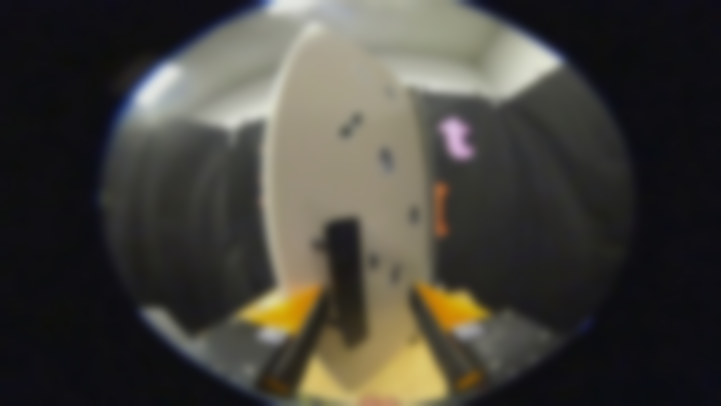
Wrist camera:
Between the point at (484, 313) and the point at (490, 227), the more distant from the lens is the point at (490, 227).
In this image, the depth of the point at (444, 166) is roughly 883 millimeters.
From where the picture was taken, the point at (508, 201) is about 817 millimeters away.
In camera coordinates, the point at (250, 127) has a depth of 1031 millimeters.
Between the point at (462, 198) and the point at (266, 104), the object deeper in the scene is the point at (266, 104).
